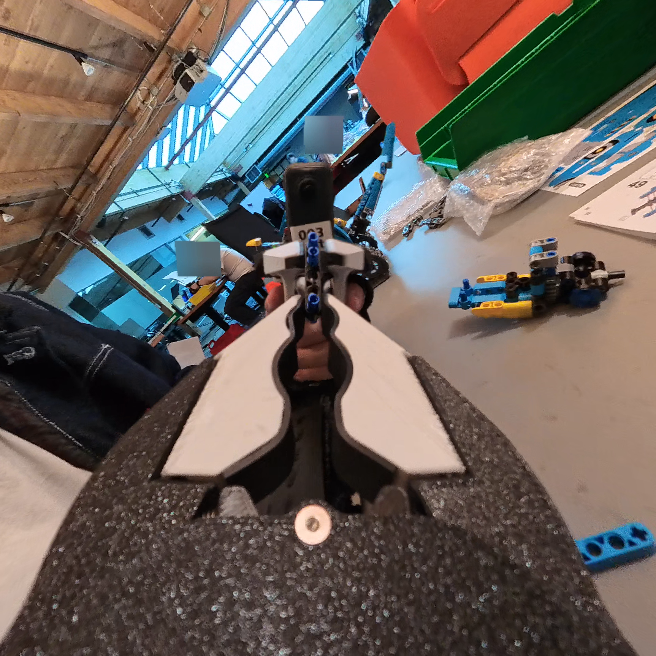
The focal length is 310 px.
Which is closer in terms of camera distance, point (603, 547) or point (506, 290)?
point (603, 547)

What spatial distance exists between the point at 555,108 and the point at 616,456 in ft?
1.466

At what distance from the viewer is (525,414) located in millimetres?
183

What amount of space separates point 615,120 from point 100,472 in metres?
0.528

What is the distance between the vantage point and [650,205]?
0.228 m

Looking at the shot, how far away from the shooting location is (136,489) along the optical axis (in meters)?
0.059

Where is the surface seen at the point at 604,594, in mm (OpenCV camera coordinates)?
(101, 98, 117)

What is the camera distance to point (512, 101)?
39.2 cm

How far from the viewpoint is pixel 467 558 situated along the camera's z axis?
0.048 metres

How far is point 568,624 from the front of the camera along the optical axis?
0.139 ft

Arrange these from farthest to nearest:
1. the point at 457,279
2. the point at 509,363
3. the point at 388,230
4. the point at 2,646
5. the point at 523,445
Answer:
the point at 388,230 → the point at 457,279 → the point at 509,363 → the point at 523,445 → the point at 2,646

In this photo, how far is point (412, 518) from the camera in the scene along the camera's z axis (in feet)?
0.173

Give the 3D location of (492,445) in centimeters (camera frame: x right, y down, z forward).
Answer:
(3.6, 2.6, 7.0)

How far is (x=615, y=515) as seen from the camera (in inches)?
5.09

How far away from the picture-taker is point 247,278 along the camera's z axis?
3188 millimetres

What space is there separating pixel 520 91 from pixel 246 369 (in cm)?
49.6

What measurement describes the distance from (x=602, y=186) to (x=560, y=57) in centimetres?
20.7

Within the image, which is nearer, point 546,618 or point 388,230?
point 546,618

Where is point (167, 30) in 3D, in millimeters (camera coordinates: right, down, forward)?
(-2014, -3704, 3754)

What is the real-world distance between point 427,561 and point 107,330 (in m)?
0.475

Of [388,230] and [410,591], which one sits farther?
[388,230]

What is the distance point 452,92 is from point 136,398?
0.722 m

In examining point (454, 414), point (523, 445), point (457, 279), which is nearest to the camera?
point (454, 414)
